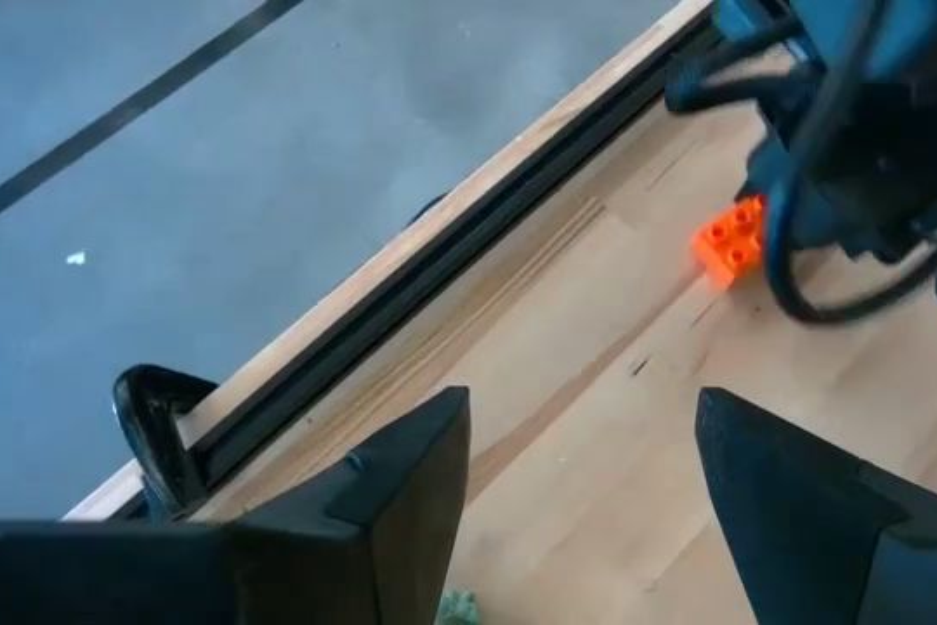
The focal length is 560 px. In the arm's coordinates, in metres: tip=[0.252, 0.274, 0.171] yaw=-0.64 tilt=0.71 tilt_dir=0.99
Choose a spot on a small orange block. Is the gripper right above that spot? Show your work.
Small orange block: at (726, 242)
Spot straight below the gripper: (586, 486)
Gap right in the image ≈ 0.081 m
Gap up in the image ≈ 0.127 m
Image right, in the arm's axes = (cos(yaw), sin(yaw)) = (cos(-0.64), sin(-0.64)) = (0.802, -0.597)
Image up, in the arm's axes = (-sin(yaw), cos(yaw)) = (0.597, 0.802)
Move = gap right × image right + gap up × image up = 0.081 × (0.802, -0.597) + 0.127 × (0.597, 0.802) = (0.141, 0.053) m
Goal = tip + move = (0.252, 0.274) + (0.141, 0.053) = (0.393, 0.327) m
Length of the move = √(0.141² + 0.053²) = 0.151 m
Lined up (within 0.02 m)? 0.151 ≥ 0.02, so no
